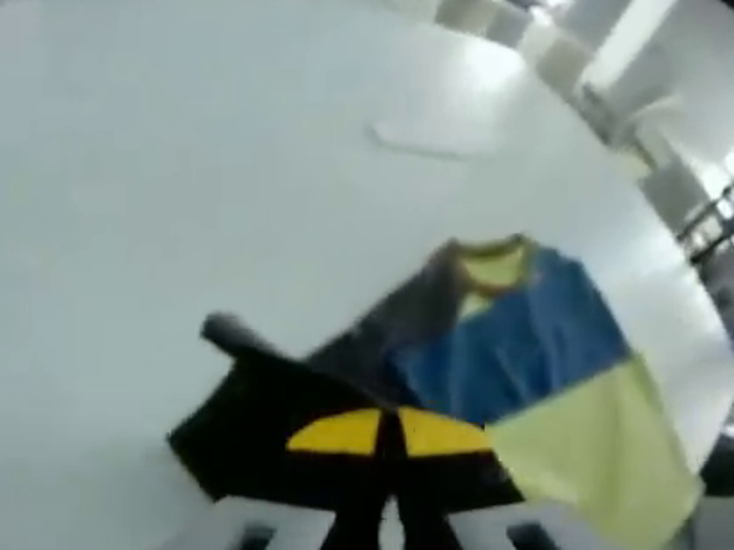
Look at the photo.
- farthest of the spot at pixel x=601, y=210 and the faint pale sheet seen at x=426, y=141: the spot at pixel x=601, y=210
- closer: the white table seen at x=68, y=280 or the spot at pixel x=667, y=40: the white table seen at x=68, y=280
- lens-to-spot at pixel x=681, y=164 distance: 161.1 centimetres
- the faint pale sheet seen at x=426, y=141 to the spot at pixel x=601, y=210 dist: 35.9 centimetres
